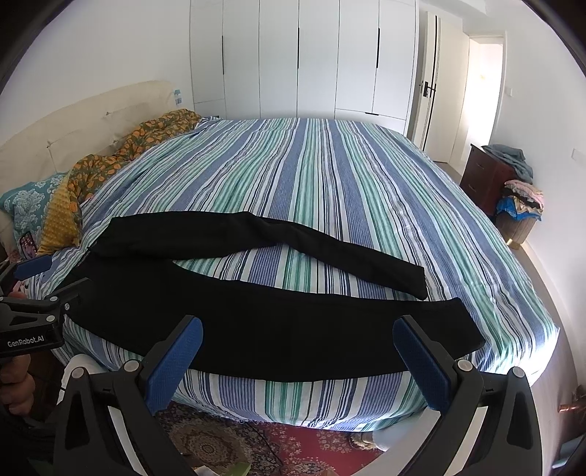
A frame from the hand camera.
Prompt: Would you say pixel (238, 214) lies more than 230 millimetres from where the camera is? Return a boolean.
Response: True

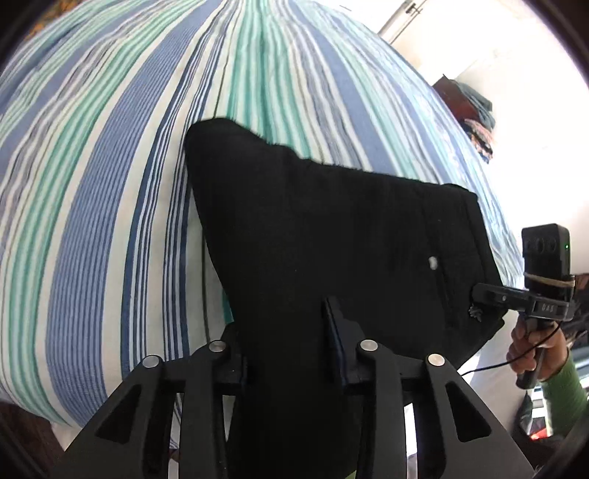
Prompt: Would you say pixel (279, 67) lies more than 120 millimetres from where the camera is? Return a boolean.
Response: True

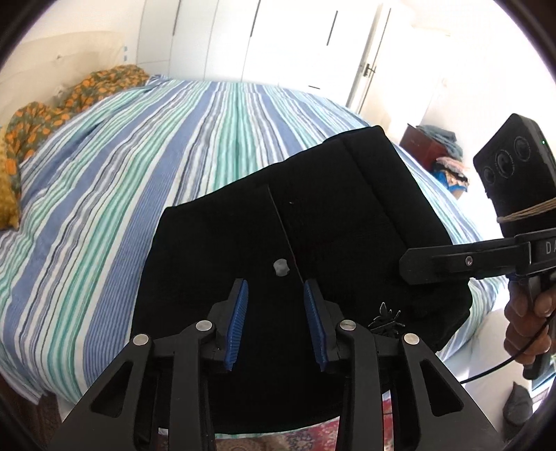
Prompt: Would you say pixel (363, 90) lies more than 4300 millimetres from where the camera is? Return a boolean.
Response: False

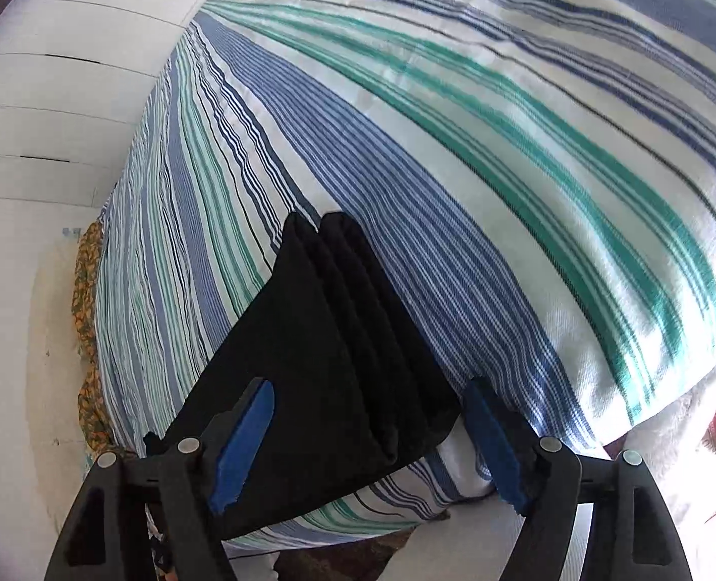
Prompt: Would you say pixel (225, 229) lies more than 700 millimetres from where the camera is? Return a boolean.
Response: False

